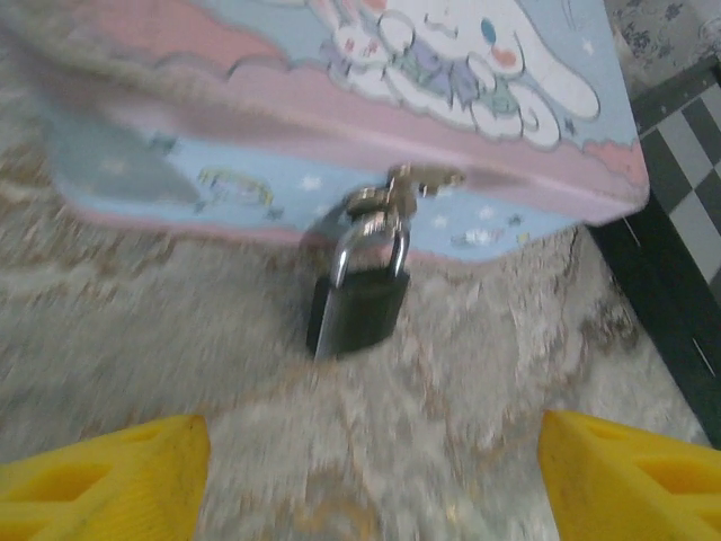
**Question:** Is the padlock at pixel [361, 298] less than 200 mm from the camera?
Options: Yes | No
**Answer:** Yes

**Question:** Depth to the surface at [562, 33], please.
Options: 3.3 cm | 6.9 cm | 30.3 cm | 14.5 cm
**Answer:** 14.5 cm

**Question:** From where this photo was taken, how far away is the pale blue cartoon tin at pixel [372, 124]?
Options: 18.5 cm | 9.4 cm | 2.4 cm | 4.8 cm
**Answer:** 9.4 cm

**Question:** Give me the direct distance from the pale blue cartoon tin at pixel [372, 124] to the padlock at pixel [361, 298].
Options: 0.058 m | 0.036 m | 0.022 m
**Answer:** 0.058 m

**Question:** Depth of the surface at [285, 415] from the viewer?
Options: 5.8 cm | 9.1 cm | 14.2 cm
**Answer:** 14.2 cm

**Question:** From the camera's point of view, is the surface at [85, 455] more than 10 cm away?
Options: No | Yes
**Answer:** No

